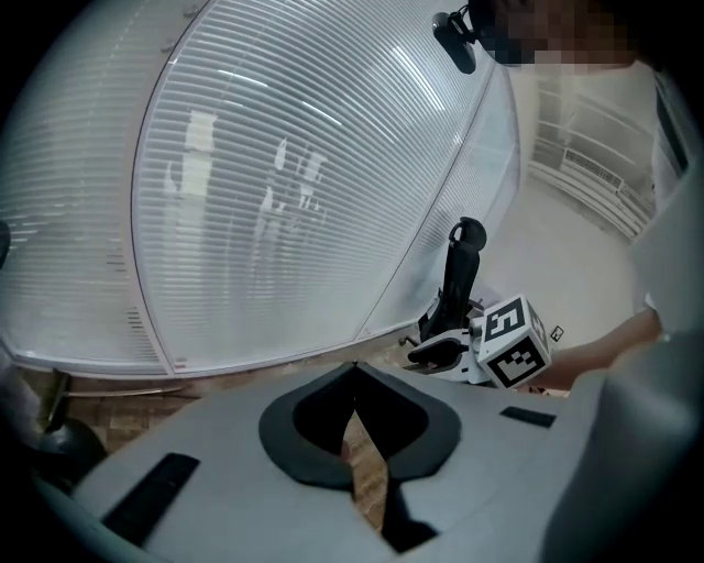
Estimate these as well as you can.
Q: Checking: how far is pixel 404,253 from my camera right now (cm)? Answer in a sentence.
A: Pixel 404,253 lies at roughly 89.6 cm from the camera.
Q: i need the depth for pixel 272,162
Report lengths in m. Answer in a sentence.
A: The distance between the lens and pixel 272,162 is 0.342 m.
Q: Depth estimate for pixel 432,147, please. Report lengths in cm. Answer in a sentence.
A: Relative to the camera, pixel 432,147 sits at a depth of 56.7 cm.
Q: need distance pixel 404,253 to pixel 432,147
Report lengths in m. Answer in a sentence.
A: The Euclidean distance from pixel 404,253 to pixel 432,147 measures 0.542 m.
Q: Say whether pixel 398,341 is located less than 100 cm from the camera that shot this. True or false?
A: False.
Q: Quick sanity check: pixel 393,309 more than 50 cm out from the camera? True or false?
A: True.
